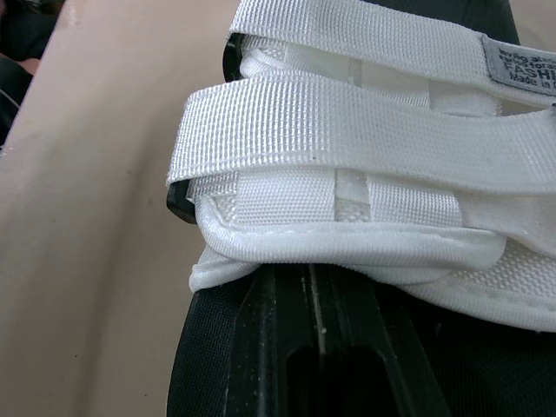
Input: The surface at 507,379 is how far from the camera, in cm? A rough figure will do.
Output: 7 centimeters
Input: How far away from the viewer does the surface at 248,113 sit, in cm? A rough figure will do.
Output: 7 centimeters
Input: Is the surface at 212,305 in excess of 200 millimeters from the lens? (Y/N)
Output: N
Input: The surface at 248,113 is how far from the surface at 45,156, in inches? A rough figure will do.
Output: 7 inches
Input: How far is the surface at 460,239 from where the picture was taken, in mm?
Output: 65 millimeters
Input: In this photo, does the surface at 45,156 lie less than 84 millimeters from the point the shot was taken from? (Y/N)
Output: N
